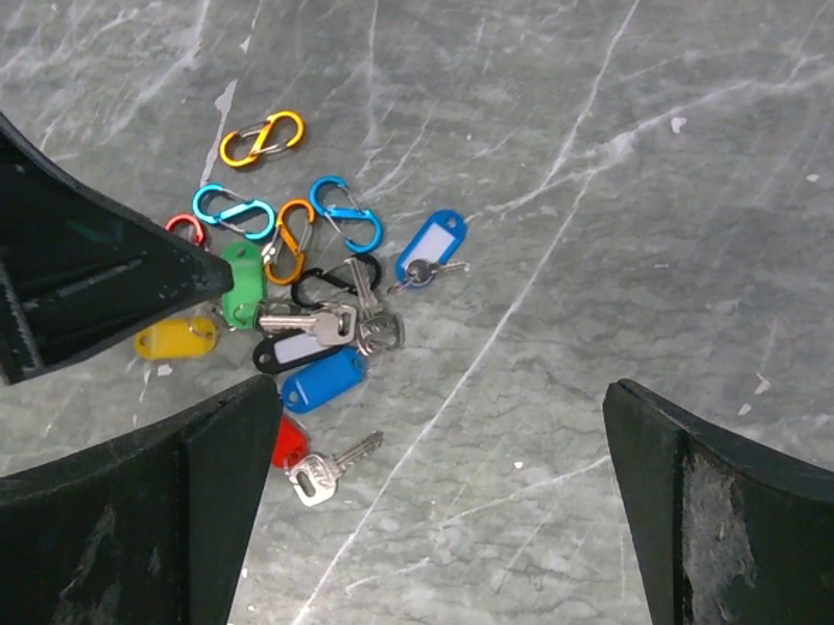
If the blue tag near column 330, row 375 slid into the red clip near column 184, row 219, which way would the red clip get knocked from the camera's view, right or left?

Left

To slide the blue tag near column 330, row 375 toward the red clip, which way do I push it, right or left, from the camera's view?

Left

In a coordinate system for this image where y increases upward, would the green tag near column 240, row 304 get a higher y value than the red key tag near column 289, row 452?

Yes

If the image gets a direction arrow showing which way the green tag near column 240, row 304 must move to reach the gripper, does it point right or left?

Right

